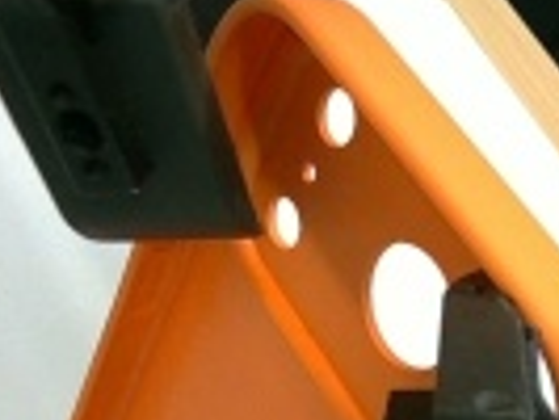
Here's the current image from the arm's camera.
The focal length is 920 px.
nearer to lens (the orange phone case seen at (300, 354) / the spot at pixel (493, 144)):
The orange phone case seen at (300, 354).
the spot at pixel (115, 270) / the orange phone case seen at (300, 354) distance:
19.2 centimeters.
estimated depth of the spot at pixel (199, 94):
11.7 centimeters.
